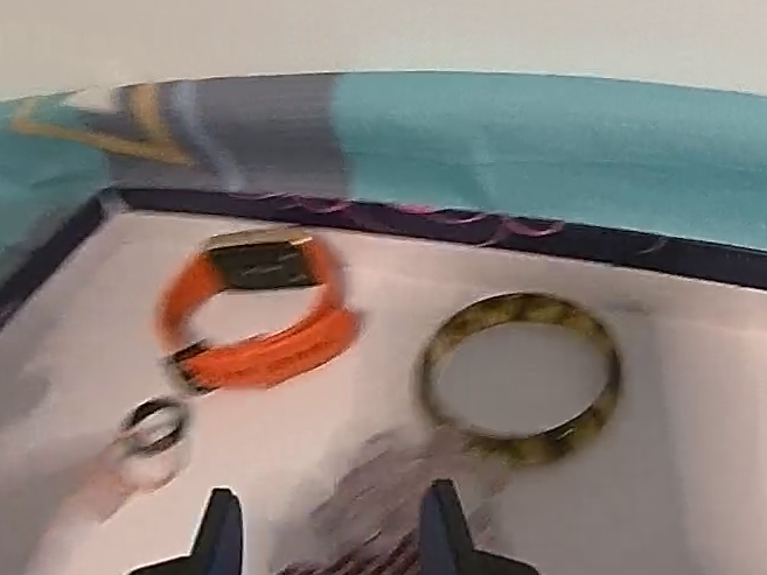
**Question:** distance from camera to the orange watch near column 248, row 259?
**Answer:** about 26.3 cm

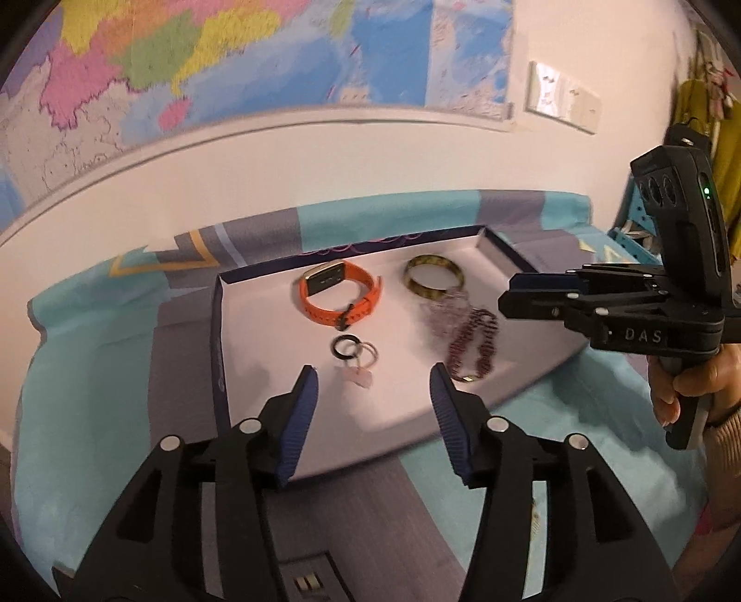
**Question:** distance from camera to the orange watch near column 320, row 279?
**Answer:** about 24.8 cm

